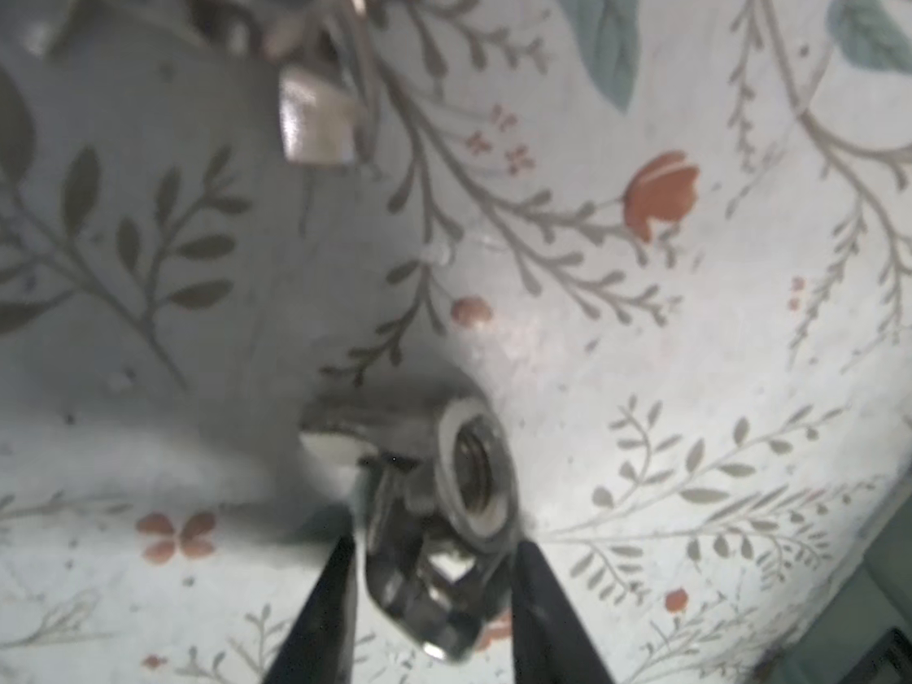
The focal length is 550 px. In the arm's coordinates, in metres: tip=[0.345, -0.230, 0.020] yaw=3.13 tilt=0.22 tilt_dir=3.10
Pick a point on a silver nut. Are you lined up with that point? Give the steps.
Silver nut: at (446, 516)
Spot straight below the gripper: (429, 579)
Offset right in the image ≈ 0.001 m
Offset up in the image ≈ 0.023 m
Image right, in the arm's axes = (cos(yaw), sin(yaw)) = (cos(3.13), sin(3.13)) = (-1.000, 0.012)
Image up, in the arm's axes = (-sin(yaw), cos(yaw)) = (-0.012, -1.000)
Move = offset right × image right + offset up × image up = 0.001 × (-1.000, 0.012) + 0.023 × (-0.012, -1.000) = (-0.001, -0.023) m
Target = tip + move = (0.345, -0.230) + (-0.001, -0.023) = (0.344, -0.253) m
Length of the move = √((-0.001)² + (-0.023)²) = 0.023 m
Lined up (within 0.02 m)? 0.023 ≥ 0.02, so no
